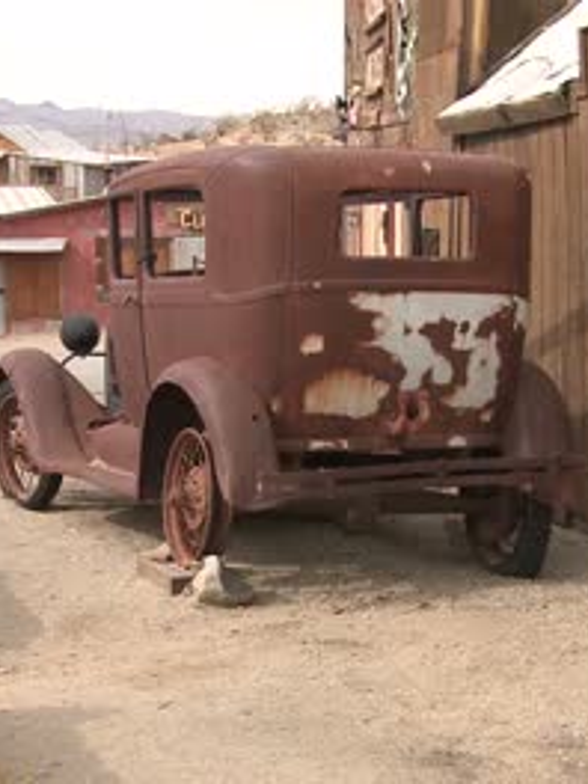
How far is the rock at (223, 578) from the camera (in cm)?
717.6
